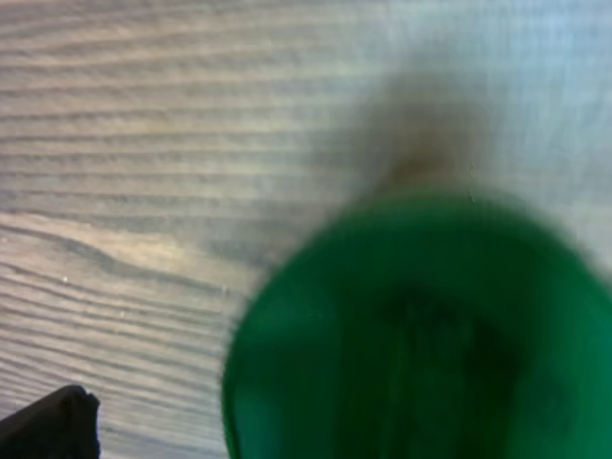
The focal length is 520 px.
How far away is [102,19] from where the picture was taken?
0.170m

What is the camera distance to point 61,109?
0.179 m

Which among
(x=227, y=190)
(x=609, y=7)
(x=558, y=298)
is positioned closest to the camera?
(x=558, y=298)

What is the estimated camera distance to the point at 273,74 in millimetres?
158

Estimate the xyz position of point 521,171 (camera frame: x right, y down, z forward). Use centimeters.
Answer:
(6.2, -1.7, 14.2)

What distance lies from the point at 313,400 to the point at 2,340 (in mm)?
166

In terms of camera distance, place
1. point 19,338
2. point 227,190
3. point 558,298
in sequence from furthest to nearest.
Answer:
point 19,338 > point 227,190 > point 558,298

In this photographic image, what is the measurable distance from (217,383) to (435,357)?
0.404 ft

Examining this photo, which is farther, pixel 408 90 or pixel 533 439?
pixel 408 90

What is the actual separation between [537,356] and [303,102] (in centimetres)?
11.0

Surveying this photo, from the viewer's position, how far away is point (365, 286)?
0.239ft

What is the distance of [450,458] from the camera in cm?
7.2

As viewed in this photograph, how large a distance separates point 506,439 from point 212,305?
12.1cm

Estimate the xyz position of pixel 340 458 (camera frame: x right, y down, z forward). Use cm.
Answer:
(0.5, 3.4, 7.6)

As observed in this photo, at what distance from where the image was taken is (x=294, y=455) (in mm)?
78

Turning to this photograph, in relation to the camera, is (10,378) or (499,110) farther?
(10,378)

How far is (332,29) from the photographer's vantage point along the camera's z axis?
15.1 centimetres

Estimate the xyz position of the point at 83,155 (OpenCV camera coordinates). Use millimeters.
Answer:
(-72, -24, 179)

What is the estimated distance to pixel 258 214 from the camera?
0.166 meters

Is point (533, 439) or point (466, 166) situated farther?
point (466, 166)

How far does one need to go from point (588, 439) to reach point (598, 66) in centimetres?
10.8

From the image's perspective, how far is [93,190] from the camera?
0.181 meters

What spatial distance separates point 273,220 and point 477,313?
0.338 feet
